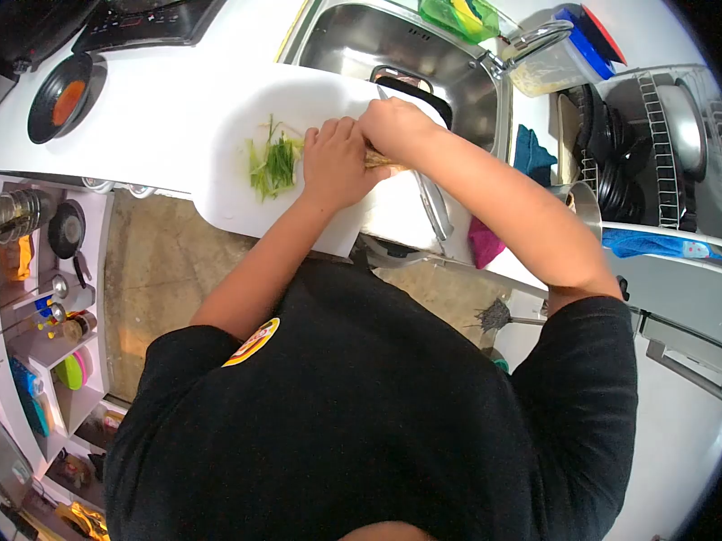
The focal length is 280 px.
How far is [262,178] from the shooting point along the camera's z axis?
0.340m

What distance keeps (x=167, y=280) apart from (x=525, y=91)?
1.383m

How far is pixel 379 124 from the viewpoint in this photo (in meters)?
0.263

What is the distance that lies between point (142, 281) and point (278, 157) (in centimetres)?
106.4

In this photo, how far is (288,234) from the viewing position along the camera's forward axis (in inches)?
11.13

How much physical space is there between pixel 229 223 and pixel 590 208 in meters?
0.682

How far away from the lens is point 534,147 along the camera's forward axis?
18.51 inches

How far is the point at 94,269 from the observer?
84.3 cm

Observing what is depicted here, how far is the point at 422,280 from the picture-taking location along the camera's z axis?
1401mm

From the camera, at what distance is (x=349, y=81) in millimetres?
358

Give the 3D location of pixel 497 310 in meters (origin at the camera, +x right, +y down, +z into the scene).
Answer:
(0.866, 0.246, 1.585)

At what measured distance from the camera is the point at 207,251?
3.341ft

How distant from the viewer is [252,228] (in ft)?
1.121

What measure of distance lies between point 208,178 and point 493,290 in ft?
5.655

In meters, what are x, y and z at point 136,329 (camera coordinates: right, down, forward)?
(-1.122, 0.298, 1.027)

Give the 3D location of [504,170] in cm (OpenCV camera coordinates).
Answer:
(13.2, -9.1, 21.6)

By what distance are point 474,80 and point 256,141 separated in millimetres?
550

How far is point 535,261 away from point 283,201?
311mm
